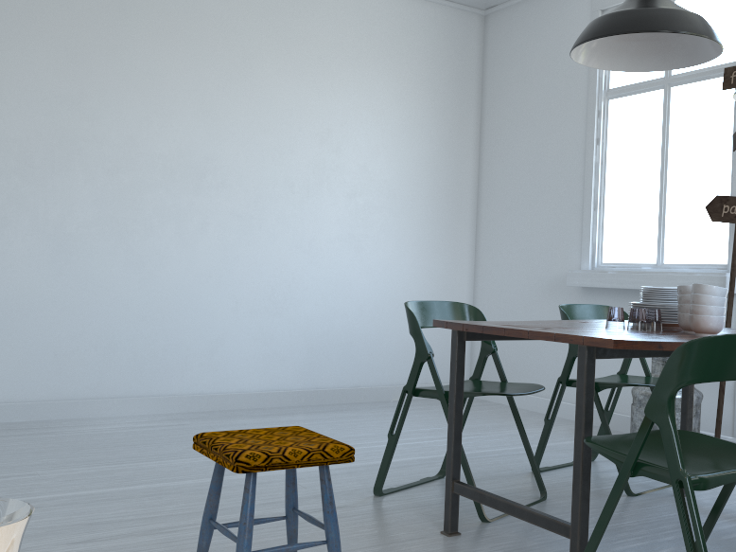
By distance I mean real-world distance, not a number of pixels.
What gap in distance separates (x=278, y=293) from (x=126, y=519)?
3.36 metres

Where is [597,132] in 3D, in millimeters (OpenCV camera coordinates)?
(1847, -1158, 6676)

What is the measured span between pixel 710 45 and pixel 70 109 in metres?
4.39

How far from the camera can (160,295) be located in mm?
6455

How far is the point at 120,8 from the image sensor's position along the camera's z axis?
626 cm

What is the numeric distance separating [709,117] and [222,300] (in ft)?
12.8

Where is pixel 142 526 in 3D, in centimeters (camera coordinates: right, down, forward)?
(-96, 107, 363)

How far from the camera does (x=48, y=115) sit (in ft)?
19.8

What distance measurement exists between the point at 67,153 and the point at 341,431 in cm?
278

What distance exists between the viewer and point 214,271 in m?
6.66

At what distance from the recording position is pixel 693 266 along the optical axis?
5863 mm

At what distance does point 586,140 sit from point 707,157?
116cm

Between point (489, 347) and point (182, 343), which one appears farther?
point (182, 343)

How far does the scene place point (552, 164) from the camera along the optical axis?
23.3 feet

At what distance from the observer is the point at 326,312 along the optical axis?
718 centimetres

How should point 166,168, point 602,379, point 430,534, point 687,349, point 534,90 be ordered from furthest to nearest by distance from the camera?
point 534,90, point 166,168, point 602,379, point 430,534, point 687,349

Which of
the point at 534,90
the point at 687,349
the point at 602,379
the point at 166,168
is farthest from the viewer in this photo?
the point at 534,90

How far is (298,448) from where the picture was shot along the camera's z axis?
267cm

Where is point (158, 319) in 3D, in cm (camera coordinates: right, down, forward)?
(-159, 33, 645)

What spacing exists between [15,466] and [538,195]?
4598mm

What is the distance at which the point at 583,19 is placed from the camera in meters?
6.83

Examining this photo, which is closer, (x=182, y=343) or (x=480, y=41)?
(x=182, y=343)

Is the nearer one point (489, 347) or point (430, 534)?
point (430, 534)
